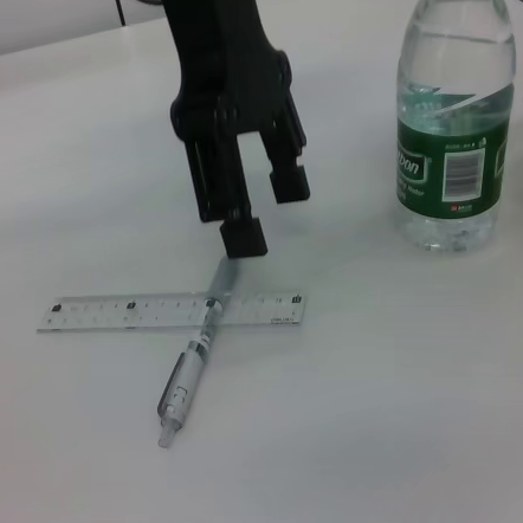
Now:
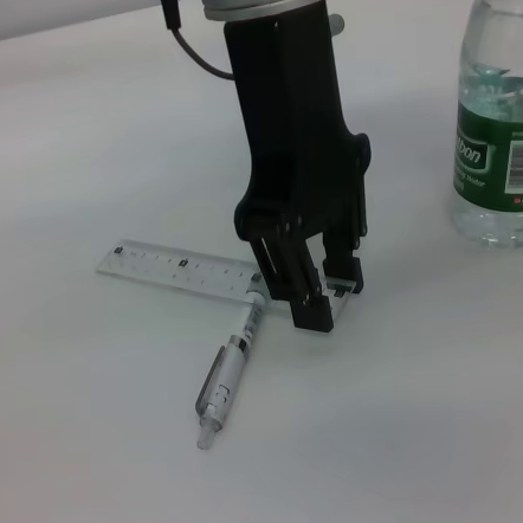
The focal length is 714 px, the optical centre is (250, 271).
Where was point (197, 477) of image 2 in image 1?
[158, 474]
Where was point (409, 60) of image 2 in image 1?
[359, 79]
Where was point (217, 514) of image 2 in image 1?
[177, 507]
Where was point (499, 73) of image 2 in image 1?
[432, 91]
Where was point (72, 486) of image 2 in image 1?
[39, 487]
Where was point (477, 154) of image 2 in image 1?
[415, 166]
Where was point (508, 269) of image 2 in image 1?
[448, 272]
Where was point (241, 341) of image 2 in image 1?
[199, 345]
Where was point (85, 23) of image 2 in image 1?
[47, 44]
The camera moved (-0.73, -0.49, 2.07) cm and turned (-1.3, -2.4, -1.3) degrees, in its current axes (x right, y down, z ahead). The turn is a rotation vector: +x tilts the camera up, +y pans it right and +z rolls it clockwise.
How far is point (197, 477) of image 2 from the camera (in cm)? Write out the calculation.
Match in image 1: (158, 474)
Lens distortion: small
Without the rotation = (158, 474) rotated by (1.3, 2.4, 1.3) degrees = (184, 454)
Shift in y = 454 - 477 = -23 px
Pixels from centre = 454 - 271 = 183 px
Depth = (focal length * move down - pixels from centre * move ahead) / shift = (714 * (-0.49) - 183 * 2.07) / (-23) = (-349.86 - 378.81) / (-23) = -728.67 / (-23) = 31.7 cm
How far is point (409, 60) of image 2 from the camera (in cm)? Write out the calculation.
Match in image 1: (359, 79)
Lens distortion: small
Without the rotation = (359, 79) rotated by (1.3, 2.4, 1.3) degrees = (395, 63)
Shift in x = 395 - 409 = -14 px
Pixels from centre = 395 - 250 = 145 px
Depth = (focal length * move right - pixels from centre * move ahead) / shift = (714 * (-0.73) - 145 * 2.07) / (-14) = (-521.22 - 300.15) / (-14) = -821.37 / (-14) = 58.7 cm
